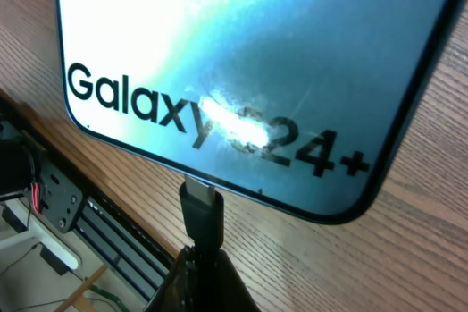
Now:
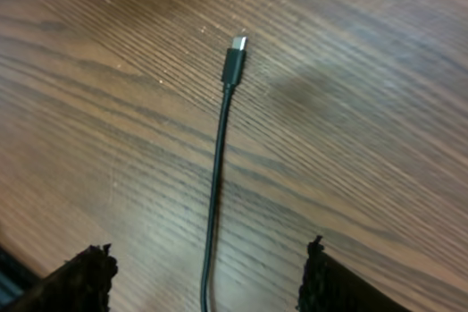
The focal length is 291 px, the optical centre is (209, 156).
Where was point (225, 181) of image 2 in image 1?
hidden
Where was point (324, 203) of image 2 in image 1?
hidden
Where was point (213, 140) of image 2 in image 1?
hidden
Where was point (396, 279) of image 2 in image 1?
[418, 224]
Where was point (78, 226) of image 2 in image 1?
[166, 178]
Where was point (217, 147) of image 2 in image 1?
hidden
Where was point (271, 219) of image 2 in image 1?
hidden
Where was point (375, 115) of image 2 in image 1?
hidden
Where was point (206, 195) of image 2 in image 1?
hidden
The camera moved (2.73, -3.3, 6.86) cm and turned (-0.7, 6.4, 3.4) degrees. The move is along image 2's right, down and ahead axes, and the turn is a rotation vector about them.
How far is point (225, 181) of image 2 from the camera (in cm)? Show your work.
In image 1: hidden, so can't triangulate
Depth ~ 19.2 cm
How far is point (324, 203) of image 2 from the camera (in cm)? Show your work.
In image 1: hidden, so can't triangulate
Depth ~ 17.6 cm
